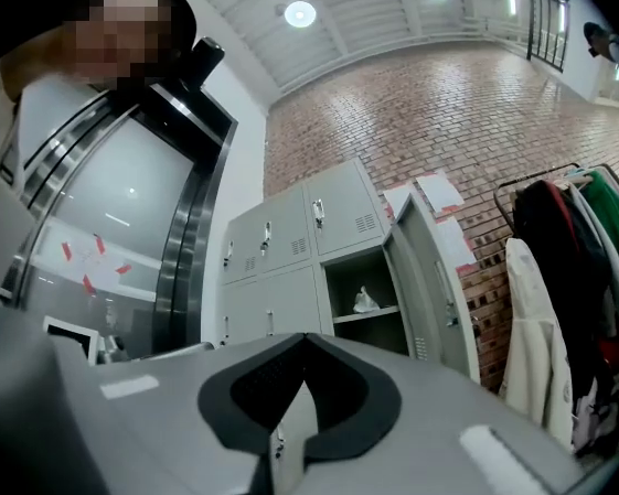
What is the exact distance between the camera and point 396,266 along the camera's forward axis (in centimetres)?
48.6

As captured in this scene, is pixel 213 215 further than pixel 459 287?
Yes

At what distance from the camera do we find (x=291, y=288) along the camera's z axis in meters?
0.652

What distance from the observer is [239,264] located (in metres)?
0.849

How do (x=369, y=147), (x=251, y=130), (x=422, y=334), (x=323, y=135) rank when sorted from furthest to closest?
(x=251, y=130) → (x=323, y=135) → (x=369, y=147) → (x=422, y=334)

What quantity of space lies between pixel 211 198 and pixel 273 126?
2.109 m

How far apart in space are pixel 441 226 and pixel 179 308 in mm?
1515

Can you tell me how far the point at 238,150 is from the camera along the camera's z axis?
1567 mm

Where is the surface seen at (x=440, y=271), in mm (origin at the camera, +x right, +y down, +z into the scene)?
(253, 45, 272)

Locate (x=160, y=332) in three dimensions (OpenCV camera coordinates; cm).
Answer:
(-78.9, 44.8, 63.9)

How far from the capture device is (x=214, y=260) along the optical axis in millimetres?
918

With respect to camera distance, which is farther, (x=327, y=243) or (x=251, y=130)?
(x=251, y=130)

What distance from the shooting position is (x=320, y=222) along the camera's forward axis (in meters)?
0.684

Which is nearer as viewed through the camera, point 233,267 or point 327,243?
point 327,243

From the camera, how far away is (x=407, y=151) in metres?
1.069

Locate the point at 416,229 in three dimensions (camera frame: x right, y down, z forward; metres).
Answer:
(0.246, -0.042, 0.347)

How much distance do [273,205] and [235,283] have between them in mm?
467

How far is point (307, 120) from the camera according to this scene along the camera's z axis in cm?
188.5

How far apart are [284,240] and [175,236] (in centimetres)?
76.3

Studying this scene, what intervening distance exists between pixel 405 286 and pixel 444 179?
36.59 inches

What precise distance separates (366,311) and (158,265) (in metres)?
1.101

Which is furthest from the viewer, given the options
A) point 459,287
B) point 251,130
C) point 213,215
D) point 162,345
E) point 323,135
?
point 251,130

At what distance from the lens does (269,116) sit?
2.626m
